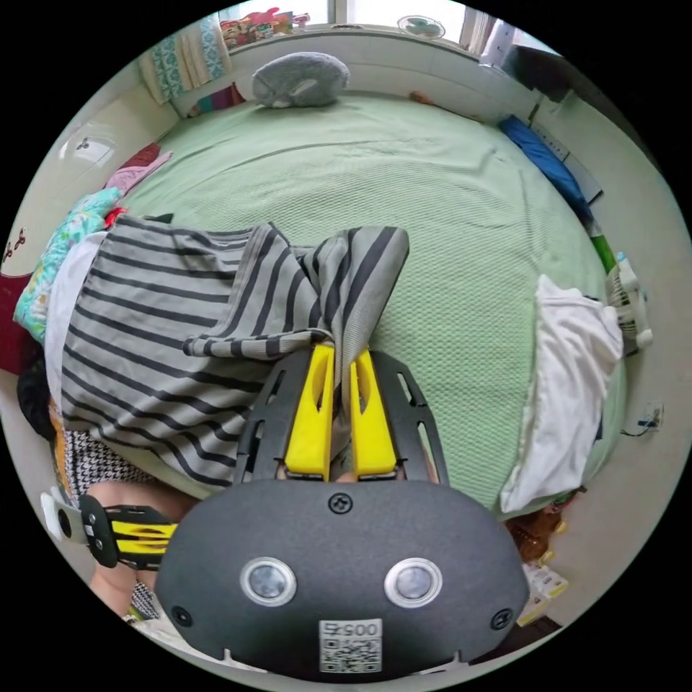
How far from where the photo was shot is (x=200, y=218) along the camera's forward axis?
30.1 centimetres

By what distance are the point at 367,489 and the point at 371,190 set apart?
43.0 centimetres

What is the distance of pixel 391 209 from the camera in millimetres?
302

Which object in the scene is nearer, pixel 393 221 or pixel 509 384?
pixel 509 384

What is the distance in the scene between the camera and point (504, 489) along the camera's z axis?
212 millimetres

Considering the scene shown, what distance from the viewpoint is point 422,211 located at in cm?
30.1

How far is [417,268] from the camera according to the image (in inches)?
10.52

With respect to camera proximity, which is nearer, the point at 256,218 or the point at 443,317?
the point at 443,317

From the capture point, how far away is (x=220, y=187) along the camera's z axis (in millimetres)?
322

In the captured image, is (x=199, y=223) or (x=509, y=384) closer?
(x=509, y=384)

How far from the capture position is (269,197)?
0.307 metres

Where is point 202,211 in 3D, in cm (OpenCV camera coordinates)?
(-31.6, -29.7, 30.6)

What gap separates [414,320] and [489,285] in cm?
15.2

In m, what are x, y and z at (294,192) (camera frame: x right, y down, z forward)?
(-0.102, -0.299, 0.309)

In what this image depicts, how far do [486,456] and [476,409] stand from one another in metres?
0.078

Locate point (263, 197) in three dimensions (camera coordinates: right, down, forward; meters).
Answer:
(-0.166, -0.298, 0.309)

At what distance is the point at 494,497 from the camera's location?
21.9cm

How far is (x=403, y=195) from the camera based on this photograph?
309mm

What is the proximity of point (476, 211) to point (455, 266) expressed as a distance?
0.187 metres

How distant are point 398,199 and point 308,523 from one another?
43.2 centimetres

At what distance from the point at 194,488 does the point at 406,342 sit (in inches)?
15.18
